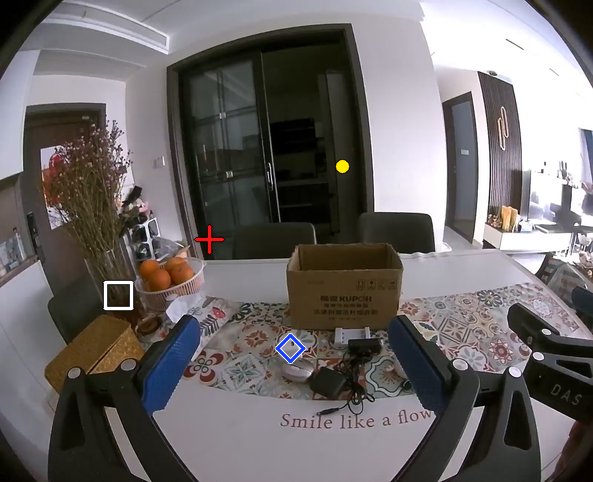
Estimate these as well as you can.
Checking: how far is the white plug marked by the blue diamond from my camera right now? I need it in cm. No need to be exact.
~40 cm
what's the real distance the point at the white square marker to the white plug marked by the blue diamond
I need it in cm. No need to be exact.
~47 cm
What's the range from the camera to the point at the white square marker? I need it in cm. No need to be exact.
~46 cm
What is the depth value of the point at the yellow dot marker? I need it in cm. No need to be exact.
~168 cm
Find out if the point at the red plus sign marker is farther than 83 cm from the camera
Yes
